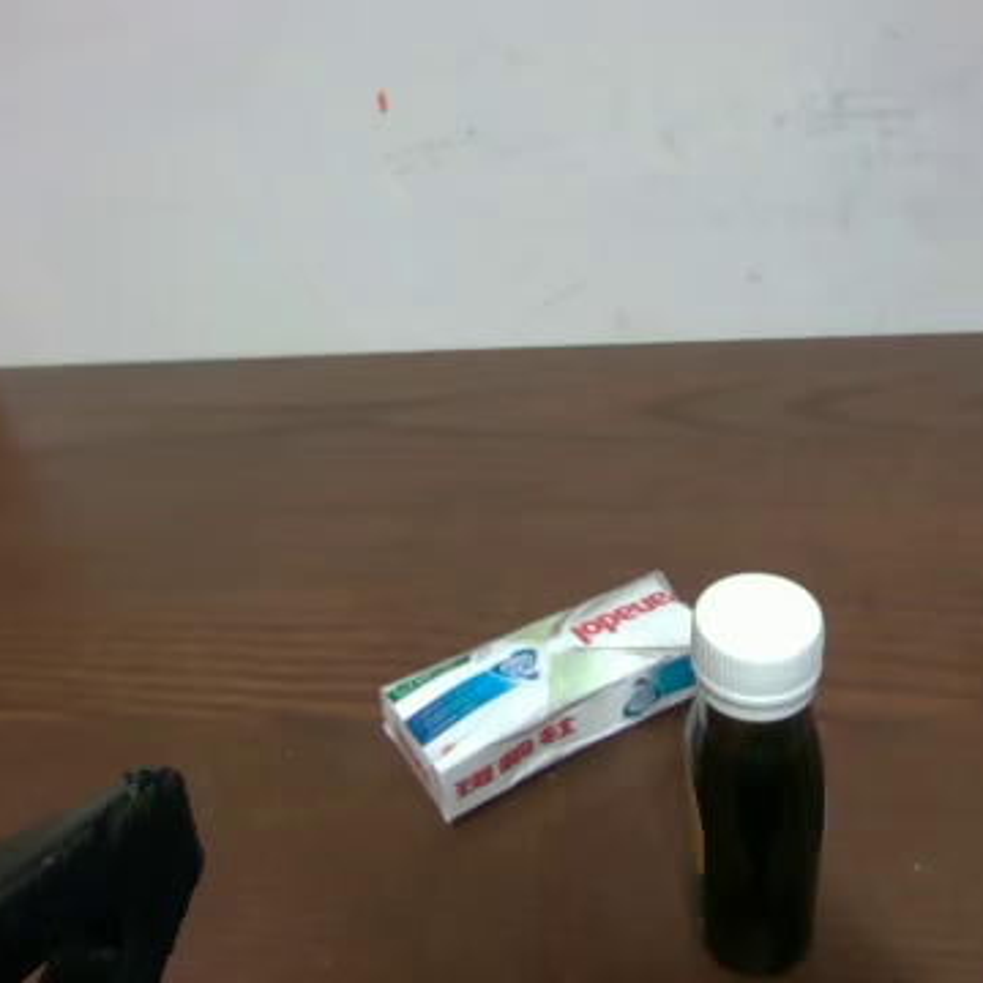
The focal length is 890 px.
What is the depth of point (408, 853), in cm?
28.2
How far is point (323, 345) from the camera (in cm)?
65.1
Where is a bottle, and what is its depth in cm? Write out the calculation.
Pixel: (754, 760)
Edges: (686, 774), (823, 774)
Span in the image = 823 - 686 = 137 px
Real span ~ 3.2 cm
Depth = focal length * real span / span in the image = 890 * 3.2 / 137 = 20.8 cm
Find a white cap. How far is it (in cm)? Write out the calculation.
Pixel: (760, 618)
Edges: (757, 574), (757, 719)
Span in the image = 719 - 574 = 145 px
Real span ~ 3.3 cm
Depth = focal length * real span / span in the image = 890 * 3.3 / 145 = 20.3 cm
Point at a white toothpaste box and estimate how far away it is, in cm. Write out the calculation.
Pixel: (498, 711)
Edges: (519, 632), (577, 749)
Span in the image = sqrt((577 - 519)**2 + (749 - 632)**2) = 131 px
Real span ~ 4.5 cm
Depth = focal length * real span / span in the image = 890 * 4.5 / 131 = 30.6 cm
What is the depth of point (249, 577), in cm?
42.1
